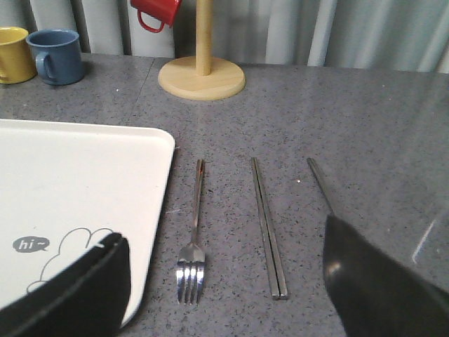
Query: After a vertical flip (top swapped with bottom), which half of the image would the part of the tray at <78, 182> be in, right or left?
A. right
B. left
Result: B.
Query: Splitting the image down the middle and listing items per half, on which half's list, left or right, does the tray at <78, 182> not appear?
A. right
B. left
Result: A.
